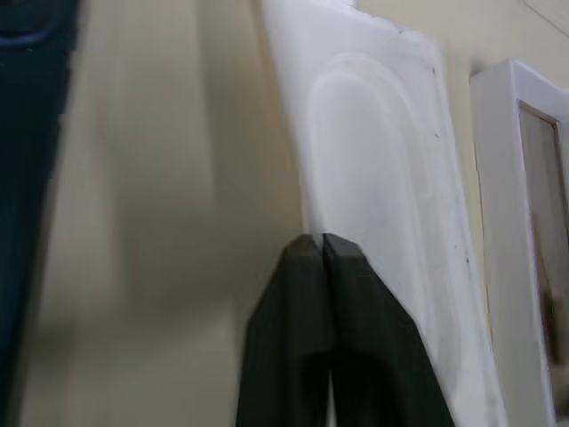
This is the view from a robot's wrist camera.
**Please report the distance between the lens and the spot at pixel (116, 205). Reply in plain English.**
Its depth is about 0.094 metres.

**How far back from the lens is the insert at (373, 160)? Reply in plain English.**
That's 0.132 metres.

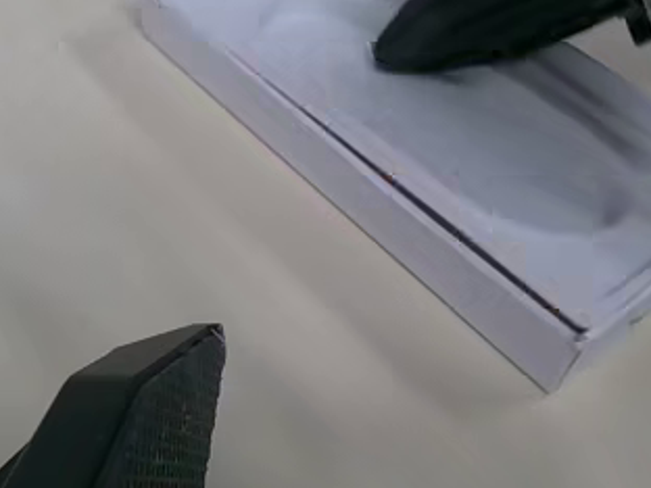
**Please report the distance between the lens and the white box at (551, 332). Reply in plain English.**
Its depth is about 0.188 metres.

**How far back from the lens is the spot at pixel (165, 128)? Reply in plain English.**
That's 0.249 metres.

